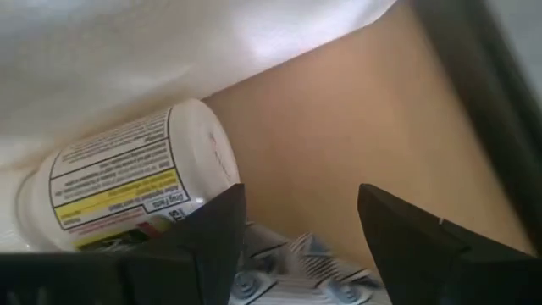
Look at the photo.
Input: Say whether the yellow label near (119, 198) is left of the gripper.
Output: yep
